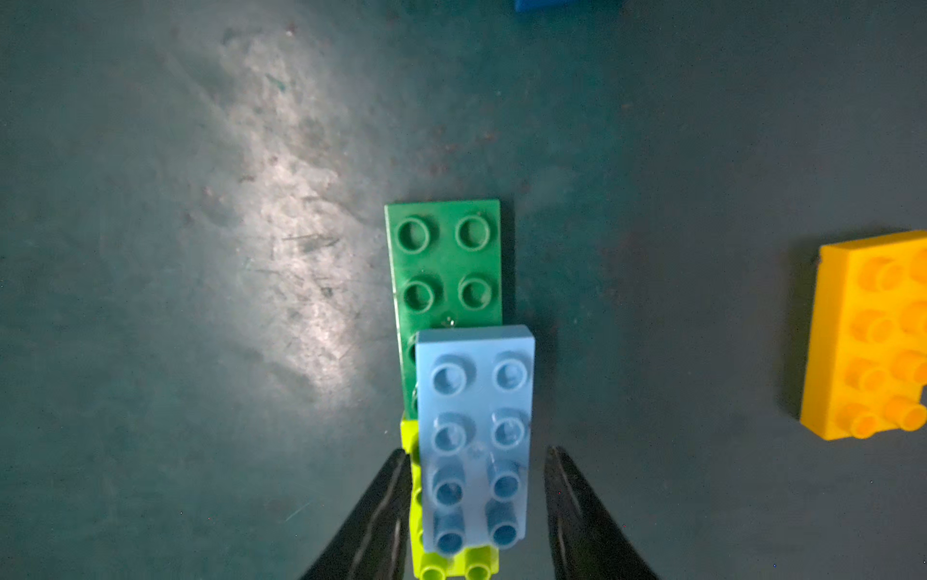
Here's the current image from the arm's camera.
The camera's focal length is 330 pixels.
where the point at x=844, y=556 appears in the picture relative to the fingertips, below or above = below
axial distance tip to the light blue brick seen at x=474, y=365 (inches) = 0.3
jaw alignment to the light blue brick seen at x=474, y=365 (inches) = 0.1 to the right, then 1.2 up
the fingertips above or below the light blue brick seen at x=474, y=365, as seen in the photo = below
